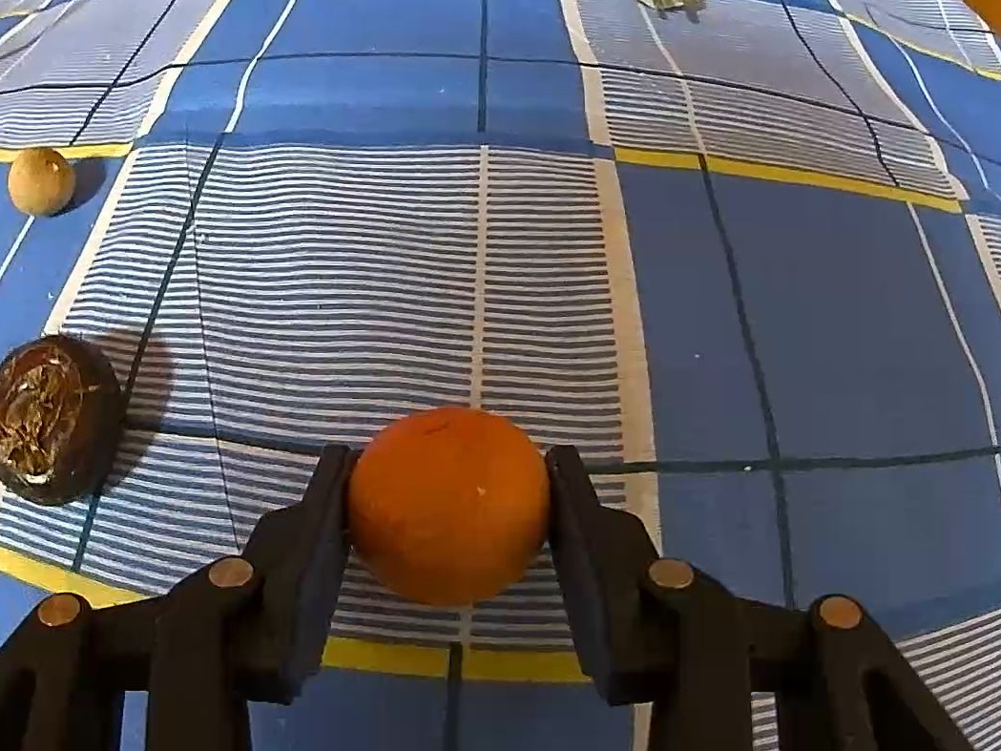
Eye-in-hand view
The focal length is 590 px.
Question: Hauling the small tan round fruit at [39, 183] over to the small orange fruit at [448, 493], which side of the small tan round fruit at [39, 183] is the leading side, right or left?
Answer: right

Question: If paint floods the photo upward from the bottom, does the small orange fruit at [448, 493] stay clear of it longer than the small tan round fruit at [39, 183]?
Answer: no

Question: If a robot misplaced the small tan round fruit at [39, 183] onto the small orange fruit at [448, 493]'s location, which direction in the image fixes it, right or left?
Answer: left

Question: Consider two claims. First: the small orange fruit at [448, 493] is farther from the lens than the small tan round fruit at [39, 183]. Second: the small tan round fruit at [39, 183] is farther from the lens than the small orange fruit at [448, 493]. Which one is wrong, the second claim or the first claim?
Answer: the first claim

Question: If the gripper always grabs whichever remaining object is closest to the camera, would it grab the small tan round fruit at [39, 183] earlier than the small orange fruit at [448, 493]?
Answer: no

